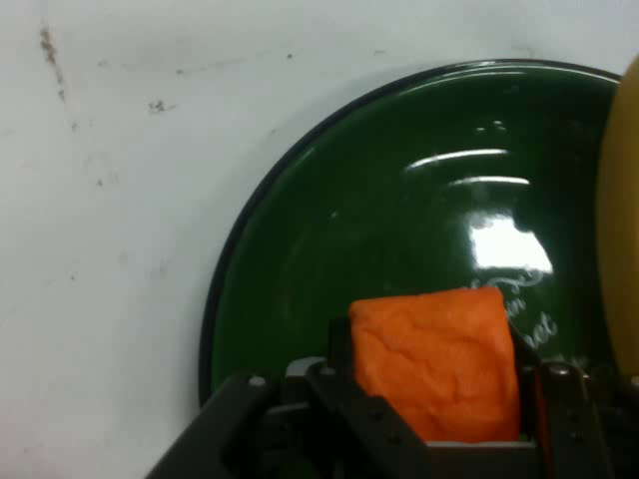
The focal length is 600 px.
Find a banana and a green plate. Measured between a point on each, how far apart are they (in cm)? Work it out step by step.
Banana: pixel (617, 179), depth ≈ 20.6 cm
Green plate: pixel (449, 180), depth ≈ 24.7 cm
Gap in the image plane ≈ 4.8 cm
Depth gap = 24.7 − 20.6 = 4.1 cm
Straight-line distance = √(gap in the image plane² + depth gap²) = √(4.8² + 4.1²) = 6.3 cm
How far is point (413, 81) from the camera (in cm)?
23.5
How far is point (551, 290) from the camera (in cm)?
23.5
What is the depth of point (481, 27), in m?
0.273
